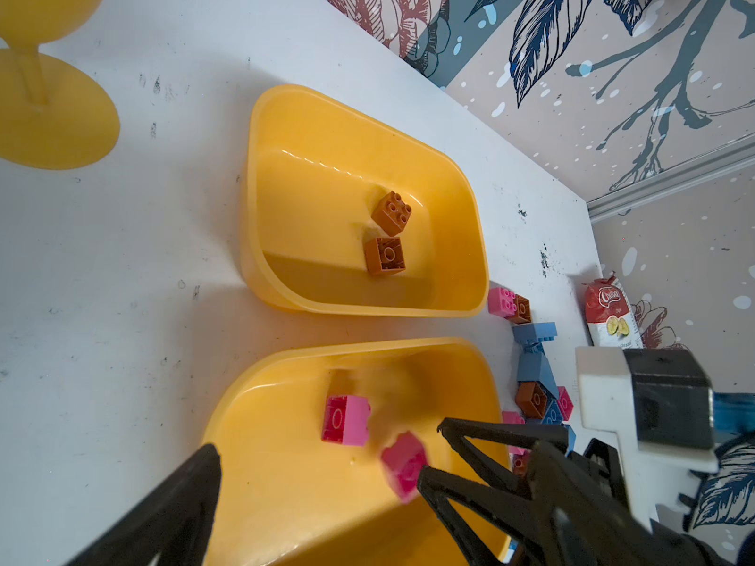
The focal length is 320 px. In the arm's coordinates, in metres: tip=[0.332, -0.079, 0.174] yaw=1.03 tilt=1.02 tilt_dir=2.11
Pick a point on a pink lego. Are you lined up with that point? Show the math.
Pink lego: pixel (348, 409)
Going straight down, the gripper lands at: (230, 432)
Offset right in the image ≈ 0.073 m
Offset up in the image ≈ 0.013 m
Image right, in the arm's axes = (cos(yaw), sin(yaw)) = (cos(1.03), sin(1.03)) = (0.515, 0.857)
Image up, in the arm's axes = (-sin(yaw), cos(yaw)) = (-0.857, 0.515)
Move = offset right × image right + offset up × image up = 0.073 × (0.515, 0.857) + 0.013 × (-0.857, 0.515) = (0.026, 0.069) m
New position = tip + move = (0.332, -0.079) + (0.026, 0.069) = (0.358, -0.010) m
Distance to move = √(0.026² + 0.069²) = 0.074 m
Lined up (within 0.02 m)? 0.074 ≥ 0.02, so no
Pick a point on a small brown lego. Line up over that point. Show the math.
Small brown lego: pixel (392, 213)
Going straight down, the gripper lands at: (230, 432)
Offset right in the image ≈ 0.124 m
Offset up in the image ≈ 0.190 m
Image right, in the arm's axes = (cos(yaw), sin(yaw)) = (cos(1.03), sin(1.03)) = (0.515, 0.857)
Image up, in the arm's axes = (-sin(yaw), cos(yaw)) = (-0.857, 0.515)
Move = offset right × image right + offset up × image up = 0.124 × (0.515, 0.857) + 0.190 × (-0.857, 0.515) = (-0.099, 0.204) m
New position = tip + move = (0.332, -0.079) + (-0.099, 0.204) = (0.233, 0.125) m
Distance to move = √((-0.099)² + 0.204²) = 0.227 m
Lined up before moving (within 0.02 m)? 0.227 ≥ 0.02, so no
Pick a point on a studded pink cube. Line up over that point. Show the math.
Studded pink cube: pixel (503, 307)
Going straight down, the gripper lands at: (230, 432)
Offset right in the image ≈ 0.318 m
Offset up in the image ≈ 0.130 m
Image right, in the arm's axes = (cos(yaw), sin(yaw)) = (cos(1.03), sin(1.03)) = (0.515, 0.857)
Image up, in the arm's axes = (-sin(yaw), cos(yaw)) = (-0.857, 0.515)
Move = offset right × image right + offset up × image up = 0.318 × (0.515, 0.857) + 0.130 × (-0.857, 0.515) = (0.052, 0.339) m
New position = tip + move = (0.332, -0.079) + (0.052, 0.339) = (0.384, 0.260) m
Distance to move = √(0.052² + 0.339²) = 0.343 m
Lined up before moving (within 0.02 m)? 0.343 ≥ 0.02, so no
